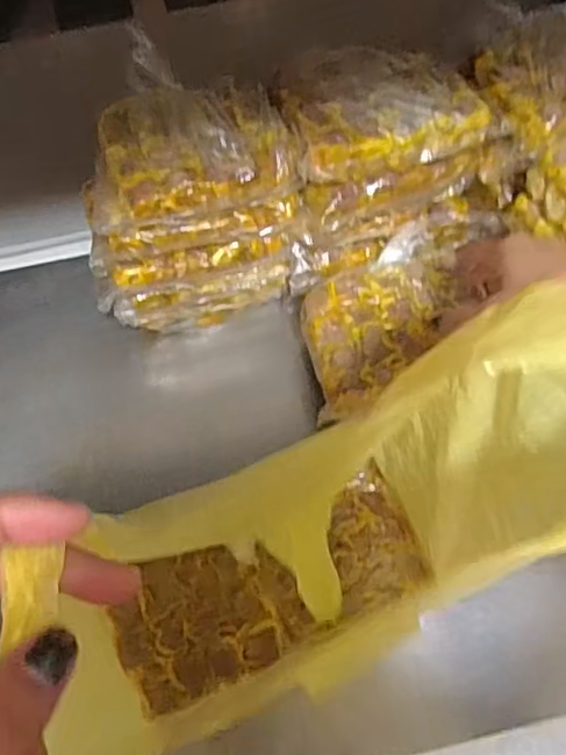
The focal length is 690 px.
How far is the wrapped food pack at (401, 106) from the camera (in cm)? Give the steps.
Opposite edges: (302, 166), (495, 115)
Real span ≈ 15.4 cm
Span in the image = √((495 - 302)² + (166 - 115)²) = 200 px
Distance from the camera = focal length × real span / span in the image = 690 × 15.4 / 200 = 53.1 cm
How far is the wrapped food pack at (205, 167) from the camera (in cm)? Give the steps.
Opposite edges: (87, 193), (297, 156)
Real span ≈ 16.3 cm
Span in the image = √((297 - 87)² + (193 - 156)²) = 213 px
Distance from the camera = focal length × real span / span in the image = 690 × 16.3 / 213 = 52.8 cm
